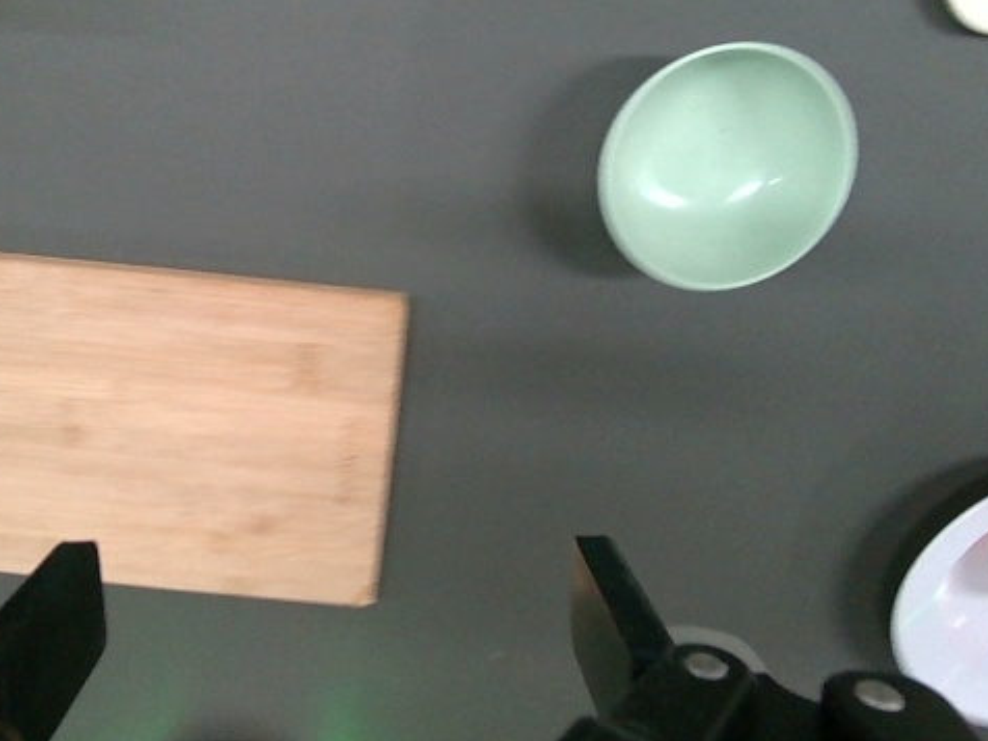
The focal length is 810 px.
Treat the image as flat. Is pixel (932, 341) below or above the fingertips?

above

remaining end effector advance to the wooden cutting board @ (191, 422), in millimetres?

363 mm

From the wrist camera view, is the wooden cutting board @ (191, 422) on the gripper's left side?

yep

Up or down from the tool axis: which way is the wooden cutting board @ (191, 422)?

down

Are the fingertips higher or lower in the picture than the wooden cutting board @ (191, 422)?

lower

